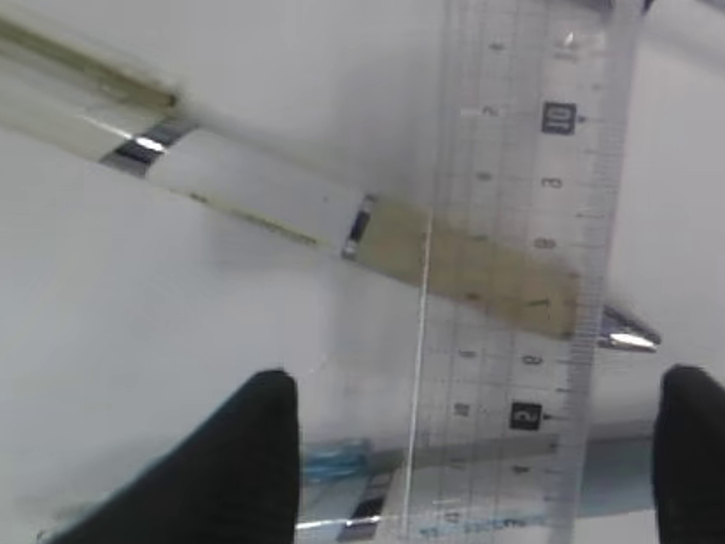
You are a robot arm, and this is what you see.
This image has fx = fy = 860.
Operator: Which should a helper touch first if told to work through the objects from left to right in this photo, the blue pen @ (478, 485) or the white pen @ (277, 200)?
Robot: the white pen
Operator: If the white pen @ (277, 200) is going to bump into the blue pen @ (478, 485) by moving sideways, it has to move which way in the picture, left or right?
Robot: right
